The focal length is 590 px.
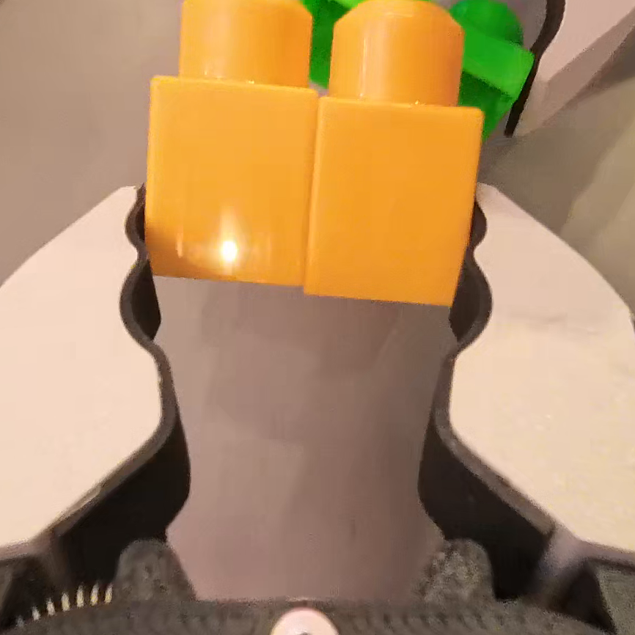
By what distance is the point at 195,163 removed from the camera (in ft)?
0.355

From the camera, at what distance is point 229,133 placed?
0.107m

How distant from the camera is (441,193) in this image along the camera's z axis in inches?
4.34

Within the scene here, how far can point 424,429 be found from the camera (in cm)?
20.0

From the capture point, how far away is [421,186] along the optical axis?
110 millimetres

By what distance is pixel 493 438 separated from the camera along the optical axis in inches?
2.92
